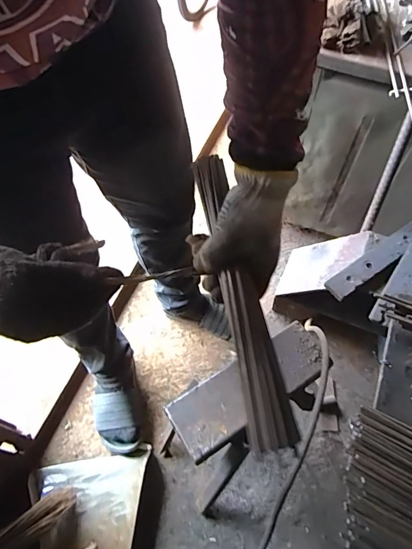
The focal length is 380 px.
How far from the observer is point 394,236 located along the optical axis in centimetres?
83.4

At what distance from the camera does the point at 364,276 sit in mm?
772

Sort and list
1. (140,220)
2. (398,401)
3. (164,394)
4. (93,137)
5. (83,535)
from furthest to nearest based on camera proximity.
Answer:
(164,394), (83,535), (140,220), (93,137), (398,401)

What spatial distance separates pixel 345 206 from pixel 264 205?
0.657 metres

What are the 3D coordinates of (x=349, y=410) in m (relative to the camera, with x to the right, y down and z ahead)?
(0.330, 0.313, 0.879)

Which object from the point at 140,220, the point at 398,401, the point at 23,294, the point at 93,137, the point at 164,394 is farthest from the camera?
the point at 164,394

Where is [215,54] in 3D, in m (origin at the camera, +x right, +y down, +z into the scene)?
(0.047, -1.136, 1.981)

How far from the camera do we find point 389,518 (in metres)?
0.429

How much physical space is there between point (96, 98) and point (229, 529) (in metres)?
0.823

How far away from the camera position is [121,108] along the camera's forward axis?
559 millimetres

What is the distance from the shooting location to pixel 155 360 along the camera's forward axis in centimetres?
95.7

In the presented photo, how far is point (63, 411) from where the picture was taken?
2.881 feet

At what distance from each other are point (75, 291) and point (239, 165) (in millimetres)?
207

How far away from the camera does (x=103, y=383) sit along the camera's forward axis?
0.842m

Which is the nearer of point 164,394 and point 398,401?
point 398,401

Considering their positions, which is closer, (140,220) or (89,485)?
(140,220)

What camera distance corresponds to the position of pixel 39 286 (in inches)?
12.17

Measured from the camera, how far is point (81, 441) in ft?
2.804

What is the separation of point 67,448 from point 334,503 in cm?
58.2

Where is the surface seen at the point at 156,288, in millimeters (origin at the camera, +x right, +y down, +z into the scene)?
(-116, 33, 900)

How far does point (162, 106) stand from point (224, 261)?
0.315 m

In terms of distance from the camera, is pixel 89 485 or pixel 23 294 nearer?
pixel 23 294

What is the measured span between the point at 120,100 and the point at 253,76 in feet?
0.901
